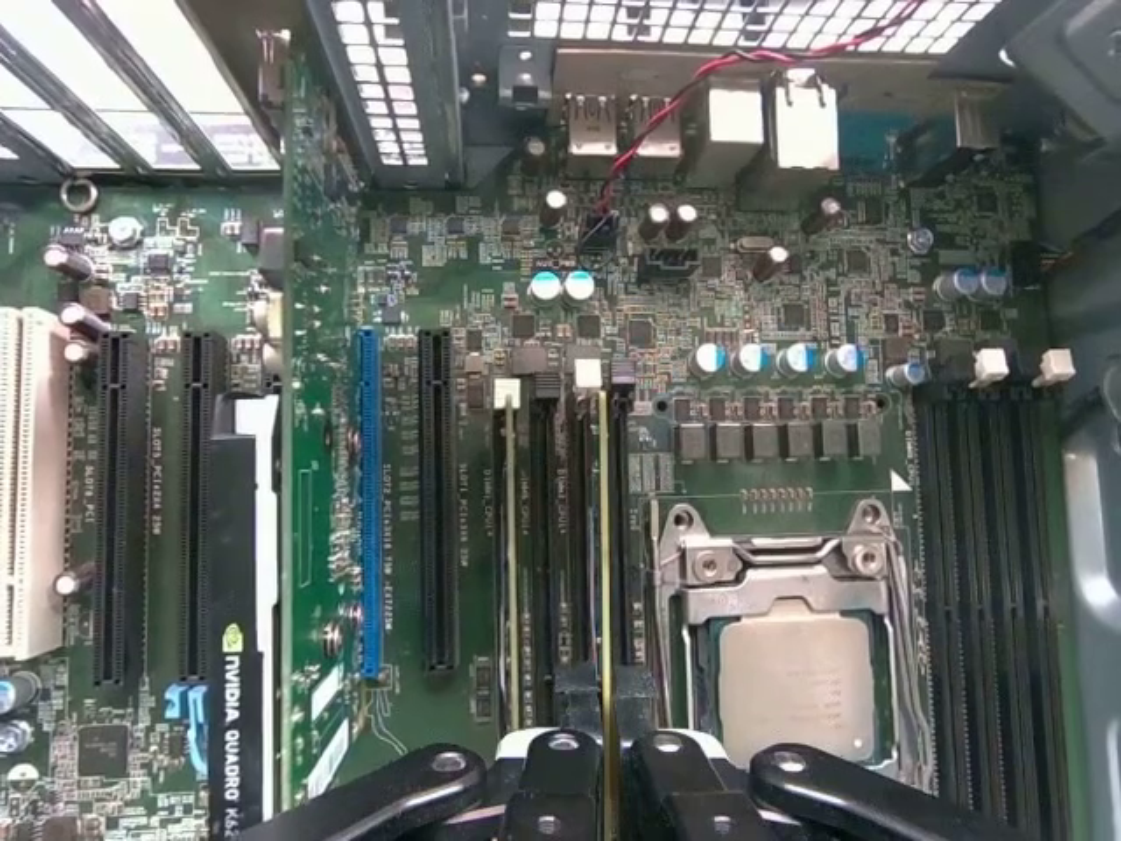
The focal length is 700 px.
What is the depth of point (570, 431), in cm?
19.1
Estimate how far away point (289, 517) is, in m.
0.119
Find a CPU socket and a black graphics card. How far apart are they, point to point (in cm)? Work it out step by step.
CPU socket: pixel (796, 675), depth ~ 18.8 cm
Black graphics card: pixel (235, 699), depth ~ 11.6 cm
Difference in the image plane ~ 12.1 cm
Depth difference = 18.8 - 11.6 = 7.2 cm
Distance = sqrt(difference in the image plane**2 + depth difference**2) = sqrt(12.1**2 + 7.2**2) = 14.1 cm
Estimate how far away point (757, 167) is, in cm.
18.6
